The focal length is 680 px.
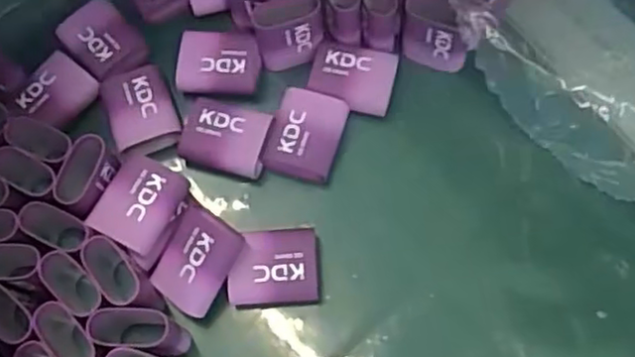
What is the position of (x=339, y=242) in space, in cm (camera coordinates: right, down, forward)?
(1.1, 3.3, 34.7)

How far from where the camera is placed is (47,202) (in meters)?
0.309

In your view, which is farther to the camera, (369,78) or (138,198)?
(369,78)

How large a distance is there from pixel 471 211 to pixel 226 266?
12.6 centimetres

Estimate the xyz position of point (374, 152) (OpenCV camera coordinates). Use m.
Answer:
(0.030, -0.014, 0.354)

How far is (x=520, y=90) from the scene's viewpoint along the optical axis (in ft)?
1.080

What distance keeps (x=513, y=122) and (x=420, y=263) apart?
0.087 meters

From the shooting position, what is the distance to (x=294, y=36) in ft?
1.129

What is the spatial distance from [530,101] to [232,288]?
169 millimetres

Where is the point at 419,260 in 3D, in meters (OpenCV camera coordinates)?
(0.051, 0.041, 0.342)

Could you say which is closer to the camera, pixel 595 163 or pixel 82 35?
pixel 595 163

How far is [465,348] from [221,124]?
16.2 cm

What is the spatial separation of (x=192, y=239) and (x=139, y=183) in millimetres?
37

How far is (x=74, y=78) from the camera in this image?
35.8cm

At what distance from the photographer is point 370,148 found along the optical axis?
1.161 ft

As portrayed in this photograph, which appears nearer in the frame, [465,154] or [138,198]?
[138,198]

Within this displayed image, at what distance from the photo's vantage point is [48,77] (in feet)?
1.170

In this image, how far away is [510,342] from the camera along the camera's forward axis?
0.322 meters

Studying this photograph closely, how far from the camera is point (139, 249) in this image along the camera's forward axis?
311 millimetres

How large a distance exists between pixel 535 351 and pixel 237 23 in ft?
0.735

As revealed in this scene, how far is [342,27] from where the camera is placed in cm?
35.3
